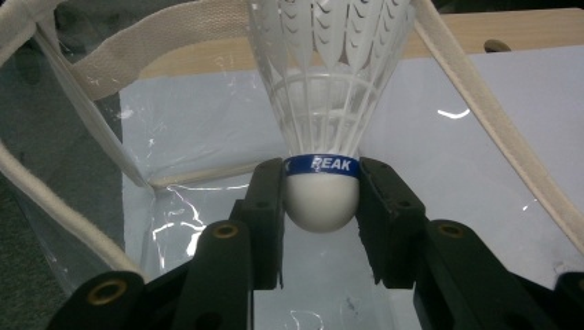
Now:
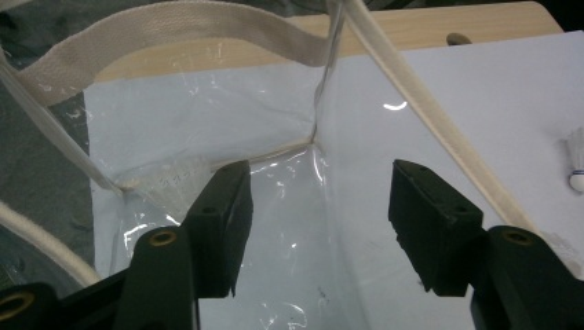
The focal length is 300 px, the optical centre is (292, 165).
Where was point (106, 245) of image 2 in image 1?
[135, 242]
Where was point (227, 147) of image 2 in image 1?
[258, 149]
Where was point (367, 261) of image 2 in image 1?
hidden
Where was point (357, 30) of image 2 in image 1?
[421, 31]
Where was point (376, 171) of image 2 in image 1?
[410, 180]
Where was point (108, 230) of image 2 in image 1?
[137, 227]
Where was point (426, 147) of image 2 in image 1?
[462, 157]
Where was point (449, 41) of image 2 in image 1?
[487, 48]
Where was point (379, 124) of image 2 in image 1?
[413, 131]
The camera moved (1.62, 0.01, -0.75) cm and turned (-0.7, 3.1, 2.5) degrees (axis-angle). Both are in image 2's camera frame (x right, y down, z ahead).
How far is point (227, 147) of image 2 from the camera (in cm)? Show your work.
In image 1: (258, 149)
Lens distortion: small
With the camera's turn undone = (258, 149) rotated by (0.7, -3.1, -2.5) degrees = (241, 147)
Parallax in x = 241 - 227 = 14 px
Pixels from centre = 241 - 292 = -51 px
Depth = (focal length × move right - pixels from centre × move ahead) / parallax = (300 × 1.62 - (-51) × (-0.75)) / 14 = (486 - 38.25) / 14 = 447.75 / 14 = 32.0 cm
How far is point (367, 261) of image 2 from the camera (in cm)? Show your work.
In image 1: hidden, so can't triangulate
Depth ≈ 31.0 cm
